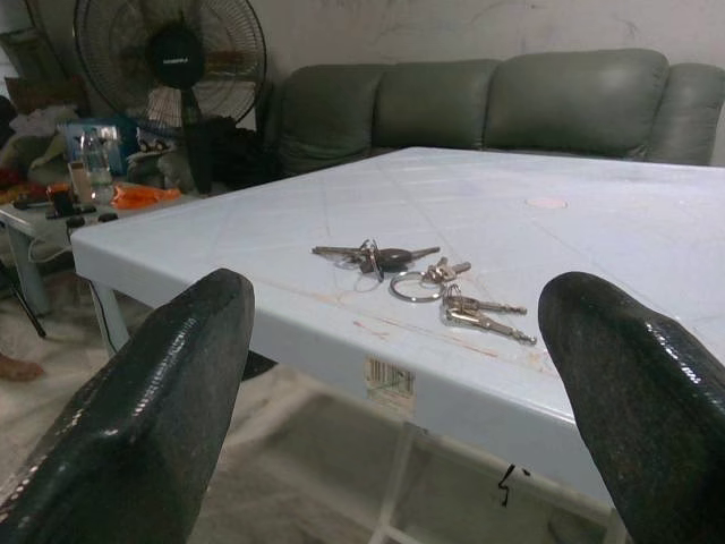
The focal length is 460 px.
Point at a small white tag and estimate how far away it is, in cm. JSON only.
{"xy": [391, 384], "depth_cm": 28.2}
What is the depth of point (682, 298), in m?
0.334
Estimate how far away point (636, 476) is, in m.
0.070
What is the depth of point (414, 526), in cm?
94.5
